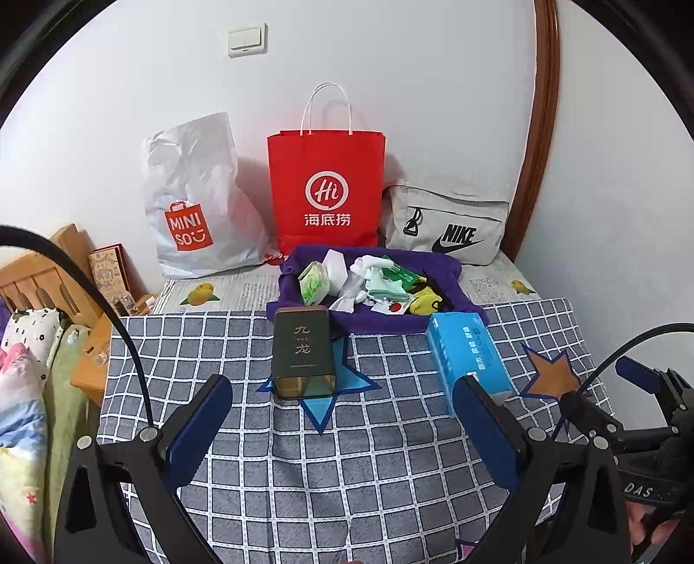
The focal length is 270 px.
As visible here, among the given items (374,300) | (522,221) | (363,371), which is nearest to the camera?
(363,371)

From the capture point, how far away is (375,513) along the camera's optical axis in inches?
9.08

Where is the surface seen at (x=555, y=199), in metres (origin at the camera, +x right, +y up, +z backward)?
(0.623, 0.297, -0.549)

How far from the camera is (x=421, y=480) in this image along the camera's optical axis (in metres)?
0.262

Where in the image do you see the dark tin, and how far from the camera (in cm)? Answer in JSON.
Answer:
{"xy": [304, 347], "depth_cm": 33.4}

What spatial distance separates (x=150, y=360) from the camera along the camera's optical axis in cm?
35.7

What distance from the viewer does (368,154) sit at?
454 mm

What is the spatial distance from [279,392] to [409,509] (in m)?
0.224

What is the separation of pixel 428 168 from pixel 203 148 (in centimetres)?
54.6

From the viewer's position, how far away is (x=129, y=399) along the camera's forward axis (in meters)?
0.293

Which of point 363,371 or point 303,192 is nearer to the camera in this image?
point 363,371

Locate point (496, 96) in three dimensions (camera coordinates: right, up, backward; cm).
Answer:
(42.0, 55.7, -47.1)

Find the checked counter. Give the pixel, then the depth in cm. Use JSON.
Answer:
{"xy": [391, 477], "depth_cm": 26.5}

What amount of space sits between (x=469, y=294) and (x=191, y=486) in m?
0.599

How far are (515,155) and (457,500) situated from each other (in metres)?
0.863

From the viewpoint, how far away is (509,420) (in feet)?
0.231

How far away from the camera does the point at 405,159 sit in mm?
600

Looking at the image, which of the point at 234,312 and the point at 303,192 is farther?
the point at 303,192

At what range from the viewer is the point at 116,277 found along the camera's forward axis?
0.625 meters
